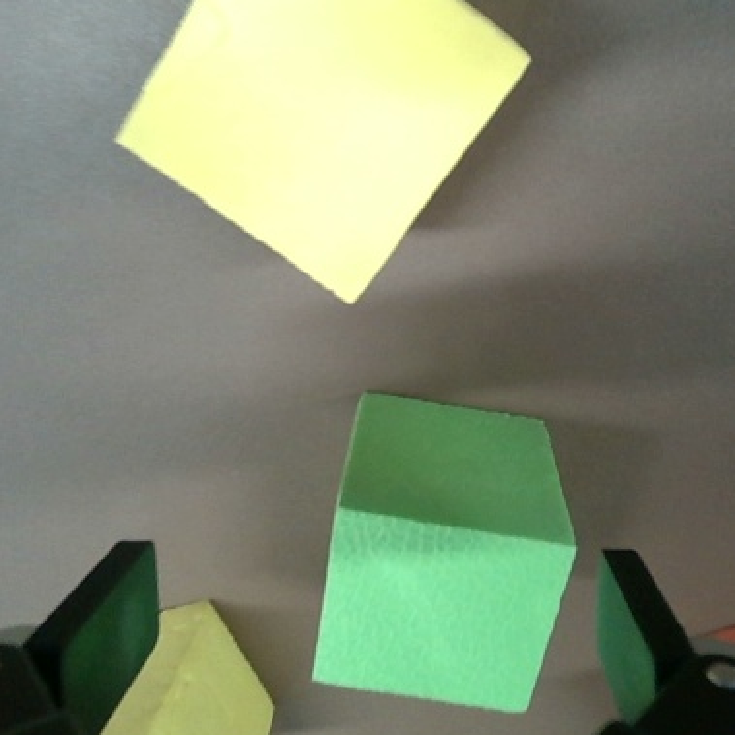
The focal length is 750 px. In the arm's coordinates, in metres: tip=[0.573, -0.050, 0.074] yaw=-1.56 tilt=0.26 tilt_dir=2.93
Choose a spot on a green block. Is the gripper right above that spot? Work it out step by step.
Green block: at (443, 553)
Going straight down, the gripper lands at: (389, 516)
Offset right in the picture ~ 0.014 m
Offset up in the picture ~ -0.008 m
Picture right, in the arm's axes = (cos(yaw), sin(yaw)) = (cos(-1.56), sin(-1.56)) = (0.011, -1.000)
Picture up, in the arm's axes = (-sin(yaw), cos(yaw)) = (1.000, 0.011)
Move = offset right * picture right + offset up * picture up = 0.014 * (0.011, -1.000) + (-0.008) * (1.000, 0.011) = (-0.008, -0.014) m
Goal = tip + move = (0.573, -0.050) + (-0.008, -0.014) = (0.565, -0.064) m
Distance to move = sqrt((-0.008)**2 + (-0.014)**2) = 0.016 m
Lined up (within 0.02 m)? 0.016 < 0.02, so yes
